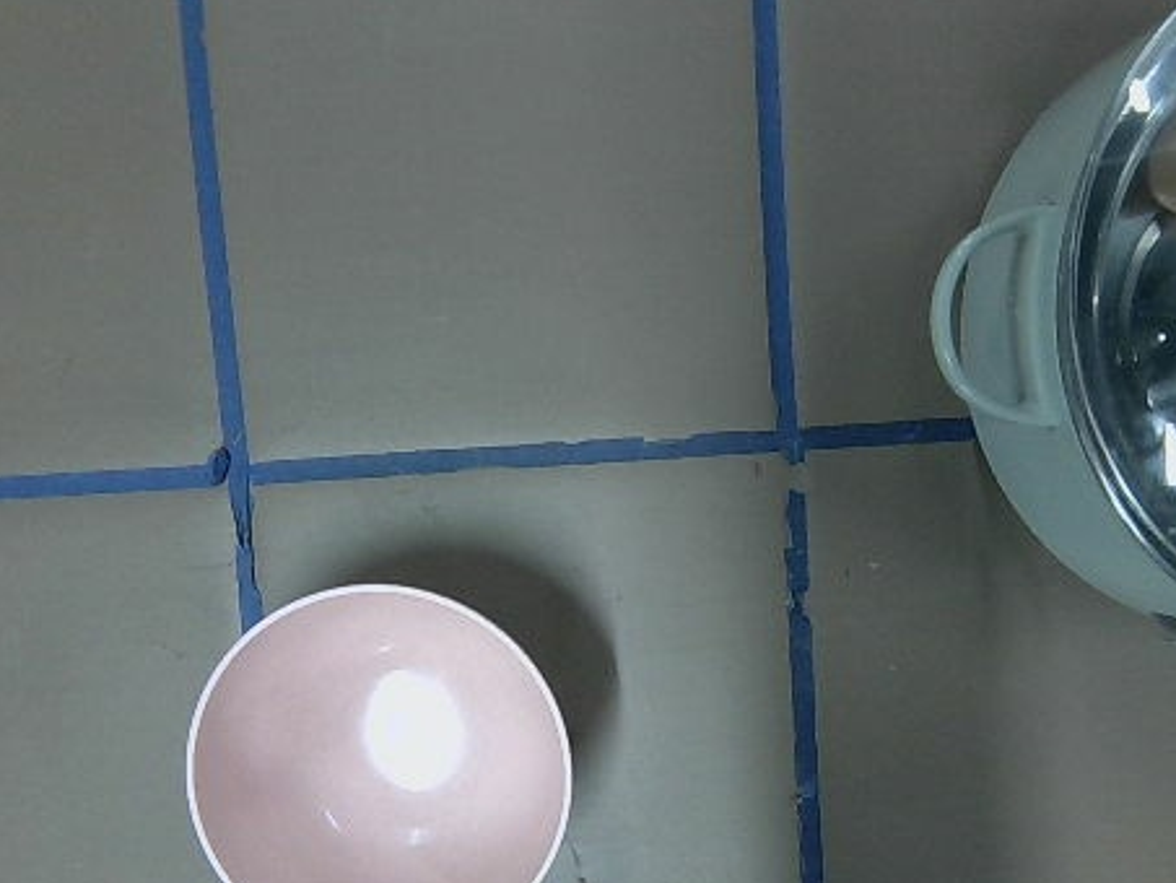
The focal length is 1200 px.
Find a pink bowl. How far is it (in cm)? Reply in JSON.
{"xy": [375, 741], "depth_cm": 52.8}
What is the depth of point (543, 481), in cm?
52.3
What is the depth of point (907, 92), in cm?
50.5
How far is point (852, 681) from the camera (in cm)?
53.0
